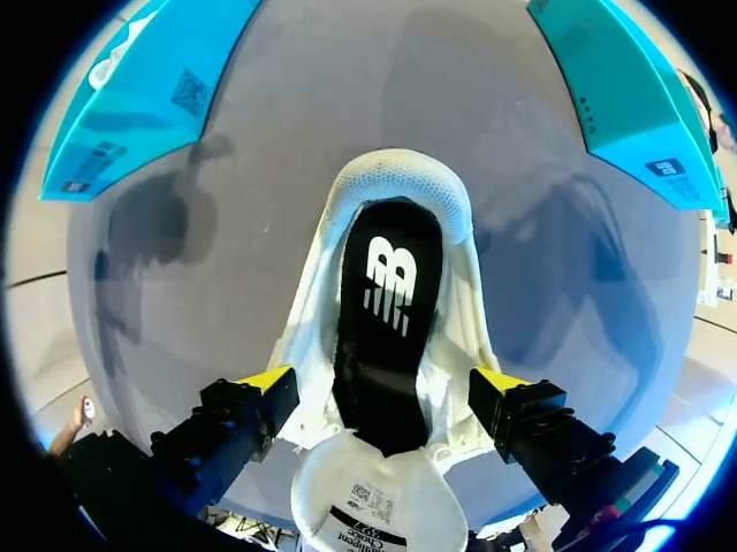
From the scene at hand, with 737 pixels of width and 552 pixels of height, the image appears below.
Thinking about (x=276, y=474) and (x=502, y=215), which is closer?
(x=502, y=215)

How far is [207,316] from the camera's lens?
18.6cm

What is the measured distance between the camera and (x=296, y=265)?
0.18 metres

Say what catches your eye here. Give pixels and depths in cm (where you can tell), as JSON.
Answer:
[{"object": "black insole", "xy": [386, 311], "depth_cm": 14.5}, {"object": "raised white tongue", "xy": [369, 512]}]

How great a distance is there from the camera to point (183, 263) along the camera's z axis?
0.584ft

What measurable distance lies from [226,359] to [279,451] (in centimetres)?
12.6

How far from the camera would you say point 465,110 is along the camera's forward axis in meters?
0.16

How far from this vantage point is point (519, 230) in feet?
0.59

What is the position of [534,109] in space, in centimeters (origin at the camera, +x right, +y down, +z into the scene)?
(15.2, -17.5, 16.2)

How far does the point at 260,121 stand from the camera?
161mm

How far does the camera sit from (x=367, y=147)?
0.553ft

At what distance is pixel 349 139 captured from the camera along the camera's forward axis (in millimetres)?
167

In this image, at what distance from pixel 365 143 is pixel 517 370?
0.805 ft

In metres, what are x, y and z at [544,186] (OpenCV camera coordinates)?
(0.146, -0.088, 0.175)

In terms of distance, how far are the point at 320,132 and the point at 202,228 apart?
0.14m

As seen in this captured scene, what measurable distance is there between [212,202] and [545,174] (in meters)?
0.31

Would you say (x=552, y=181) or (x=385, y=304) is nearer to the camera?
(x=385, y=304)

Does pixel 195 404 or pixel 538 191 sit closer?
pixel 538 191
